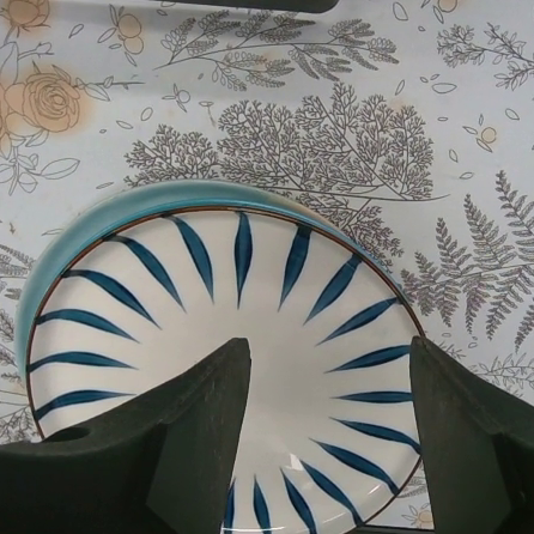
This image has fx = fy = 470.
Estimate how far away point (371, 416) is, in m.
0.249
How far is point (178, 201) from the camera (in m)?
0.205
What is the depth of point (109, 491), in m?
0.057
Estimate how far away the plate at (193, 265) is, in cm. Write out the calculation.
Physical span ≈ 21.6 cm
Edge pixels: (54, 241), (409, 478)
Span in pixels = sqrt((409 - 54)^2 + (478 - 241)^2) = 427 px
Distance from the camera = focal length * physical span / span in pixels = 470 * 21.6 / 427 = 23.8 cm
